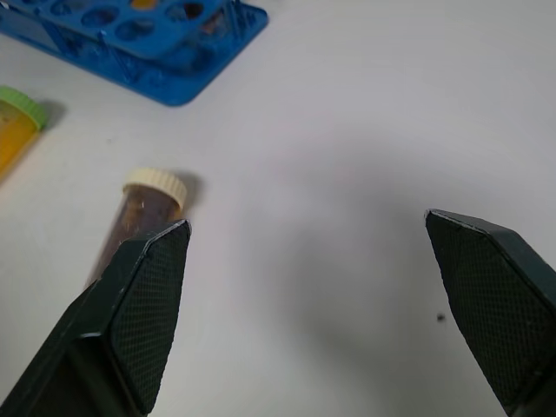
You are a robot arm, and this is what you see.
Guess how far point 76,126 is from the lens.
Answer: About 0.252m.
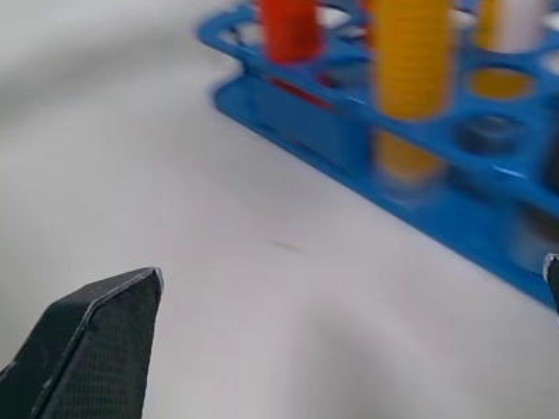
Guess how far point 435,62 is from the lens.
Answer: About 0.193m.
